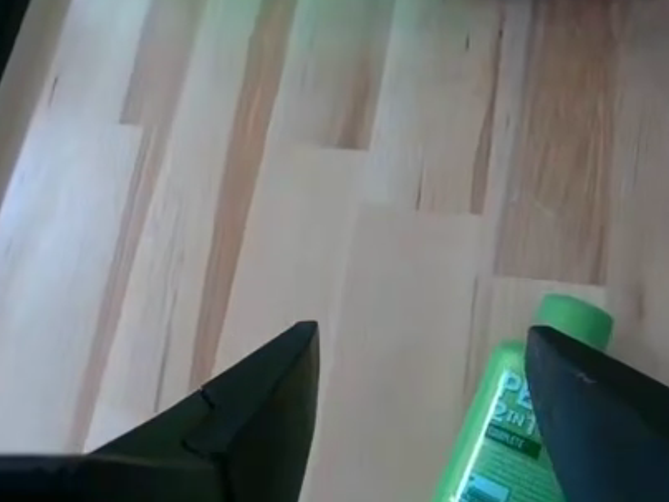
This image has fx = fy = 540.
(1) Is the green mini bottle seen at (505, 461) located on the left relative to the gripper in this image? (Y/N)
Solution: N.
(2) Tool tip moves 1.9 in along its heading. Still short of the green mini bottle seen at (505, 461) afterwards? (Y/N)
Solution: N.
